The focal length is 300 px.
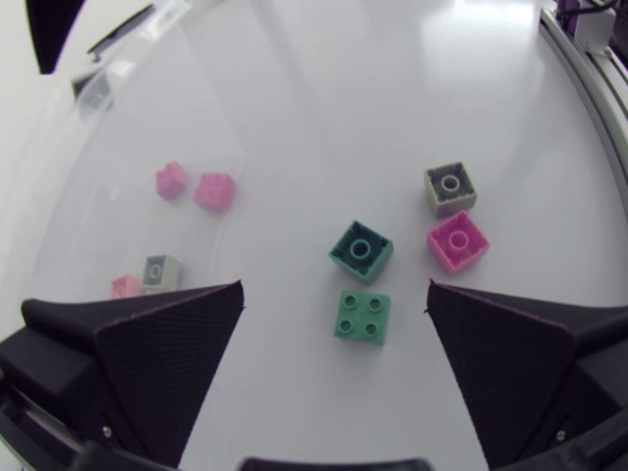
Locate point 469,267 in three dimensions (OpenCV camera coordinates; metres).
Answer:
(0.108, 0.024, 0.187)

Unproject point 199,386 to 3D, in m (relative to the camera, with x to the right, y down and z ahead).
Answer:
(-0.037, 0.048, 0.081)

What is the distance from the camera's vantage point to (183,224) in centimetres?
28.8

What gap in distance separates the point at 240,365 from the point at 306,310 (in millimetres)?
70

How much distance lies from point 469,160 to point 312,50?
27.2 centimetres

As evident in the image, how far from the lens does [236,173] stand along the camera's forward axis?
0.292 metres

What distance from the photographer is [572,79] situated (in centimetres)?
20.7

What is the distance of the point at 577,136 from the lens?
18.8 cm

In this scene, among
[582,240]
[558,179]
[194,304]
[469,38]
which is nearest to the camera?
[194,304]

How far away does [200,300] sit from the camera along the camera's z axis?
0.281 ft

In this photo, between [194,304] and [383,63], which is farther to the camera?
[383,63]

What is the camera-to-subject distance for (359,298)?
0.185 m

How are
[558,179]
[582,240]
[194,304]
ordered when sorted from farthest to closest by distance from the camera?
[558,179] > [582,240] > [194,304]

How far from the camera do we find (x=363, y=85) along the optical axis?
0.291 meters

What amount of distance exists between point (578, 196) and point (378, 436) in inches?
9.49

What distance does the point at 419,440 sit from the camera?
151mm

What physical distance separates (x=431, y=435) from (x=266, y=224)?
209 mm

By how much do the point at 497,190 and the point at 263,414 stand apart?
9.75 inches

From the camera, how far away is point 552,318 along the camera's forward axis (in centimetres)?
4.7

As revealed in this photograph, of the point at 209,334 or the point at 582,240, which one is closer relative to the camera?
the point at 209,334

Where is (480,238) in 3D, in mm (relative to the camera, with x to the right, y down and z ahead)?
(108, 4, 172)

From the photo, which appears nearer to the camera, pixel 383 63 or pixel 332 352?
pixel 332 352

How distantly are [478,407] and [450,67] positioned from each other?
0.327 m
